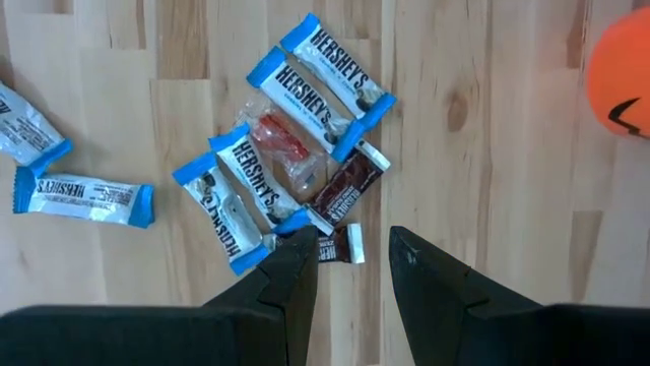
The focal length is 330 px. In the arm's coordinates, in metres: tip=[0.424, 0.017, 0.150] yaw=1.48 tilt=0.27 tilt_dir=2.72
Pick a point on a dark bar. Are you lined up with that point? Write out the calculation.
Dark bar: pixel (345, 190)
Spot straight below the gripper: (324, 193)
Error right in the picture ≈ 0.017 m
Error up in the picture ≈ 0.002 m
Picture right, in the arm's axes = (cos(yaw), sin(yaw)) = (cos(1.48), sin(1.48)) = (0.091, 0.996)
Picture up, in the arm's axes = (-sin(yaw), cos(yaw)) = (-0.996, 0.091)
Move = error right * picture right + error up * picture up = 0.017 * (0.091, 0.996) + 0.002 * (-0.996, 0.091) = (0.000, 0.017) m
New position = tip + move = (0.424, 0.017) + (0.000, 0.017) = (0.424, 0.034) m
Length of the move = sqrt(0.000^2 + 0.017^2) = 0.017 m
Lined up (within 0.02 m)? 0.017 < 0.02, so yes
